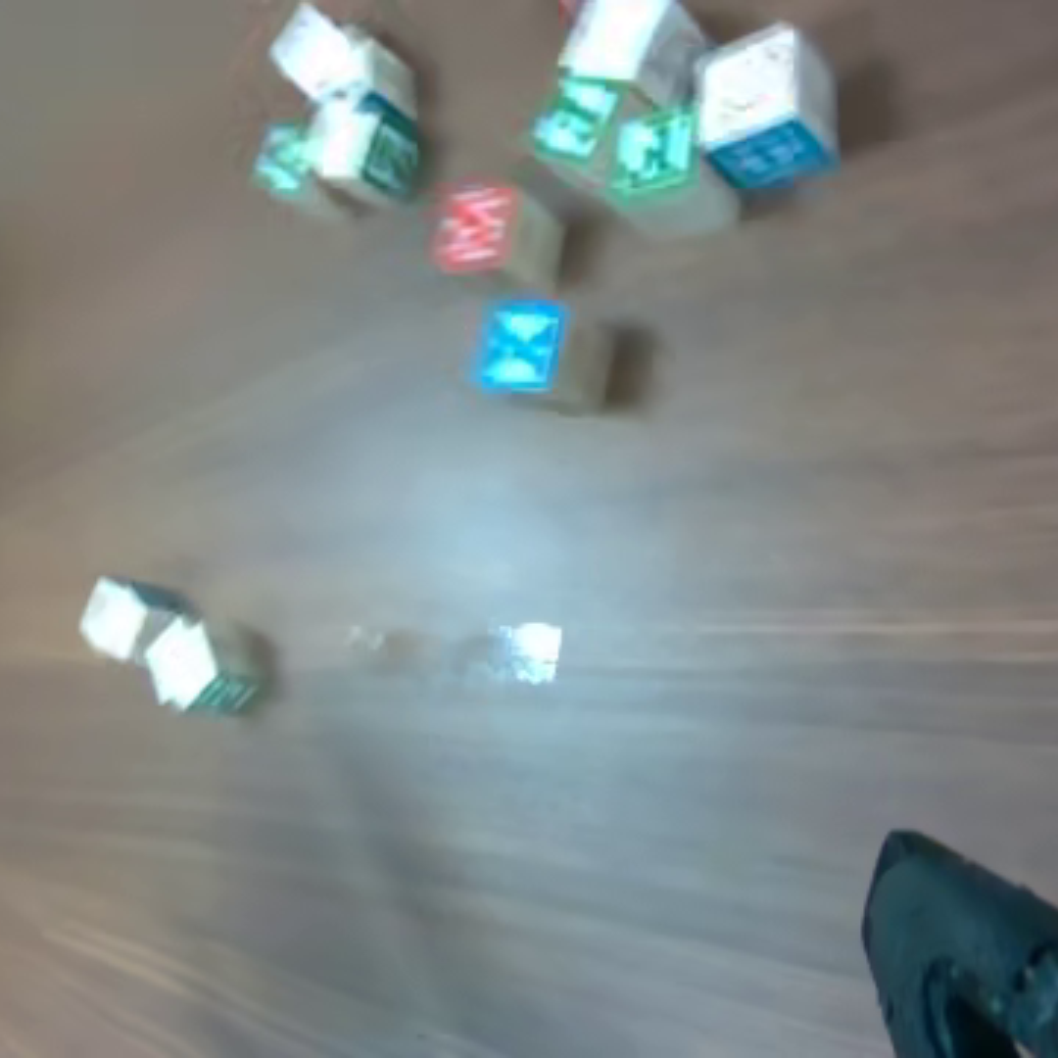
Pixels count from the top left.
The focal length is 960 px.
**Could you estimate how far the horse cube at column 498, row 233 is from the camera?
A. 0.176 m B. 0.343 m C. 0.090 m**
B

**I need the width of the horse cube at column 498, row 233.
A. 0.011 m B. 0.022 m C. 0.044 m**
C

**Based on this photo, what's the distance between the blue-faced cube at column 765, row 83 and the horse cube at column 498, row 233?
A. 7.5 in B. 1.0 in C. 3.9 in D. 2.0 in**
C

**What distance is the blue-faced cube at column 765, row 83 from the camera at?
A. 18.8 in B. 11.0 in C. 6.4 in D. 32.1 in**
B

